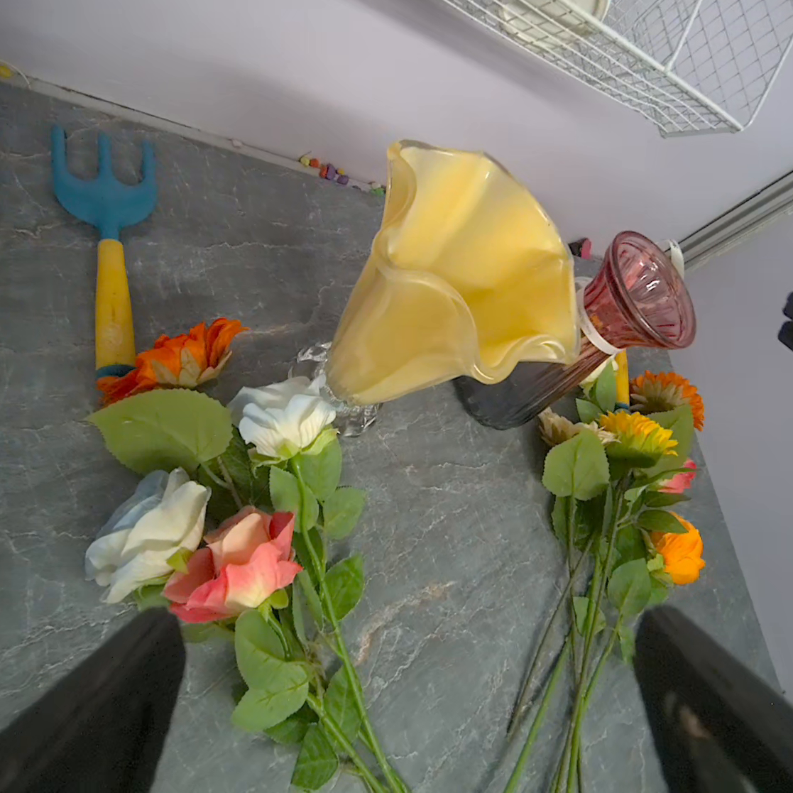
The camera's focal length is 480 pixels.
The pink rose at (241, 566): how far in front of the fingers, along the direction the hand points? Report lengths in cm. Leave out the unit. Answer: 14.8
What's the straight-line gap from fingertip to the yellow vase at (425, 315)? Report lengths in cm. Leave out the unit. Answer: 17.0
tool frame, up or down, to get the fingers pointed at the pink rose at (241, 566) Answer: down
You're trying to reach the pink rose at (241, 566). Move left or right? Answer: left
